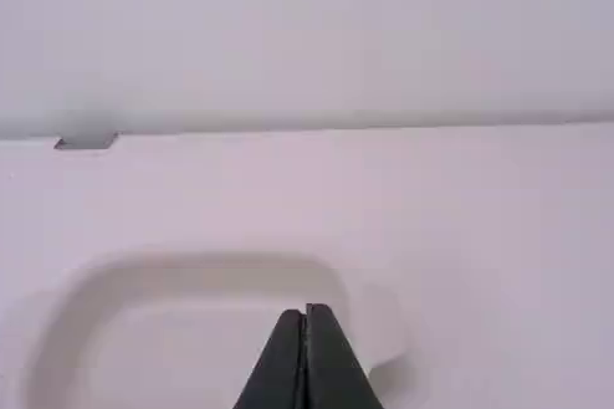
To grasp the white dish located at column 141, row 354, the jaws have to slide left.
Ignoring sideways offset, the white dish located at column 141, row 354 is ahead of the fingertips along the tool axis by 15.5 centimeters.
